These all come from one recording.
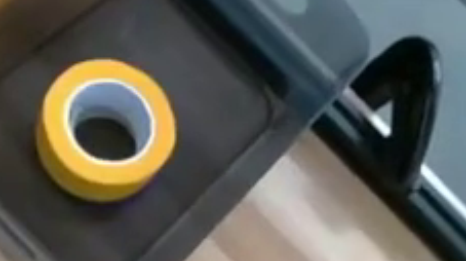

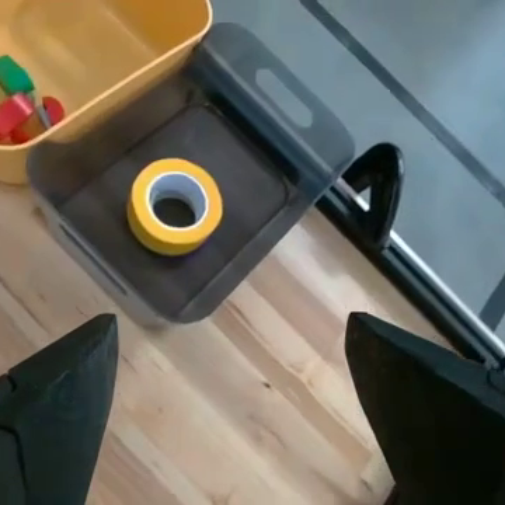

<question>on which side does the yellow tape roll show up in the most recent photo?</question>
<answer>Left.</answer>
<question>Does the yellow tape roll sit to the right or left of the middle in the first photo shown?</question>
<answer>Left.</answer>
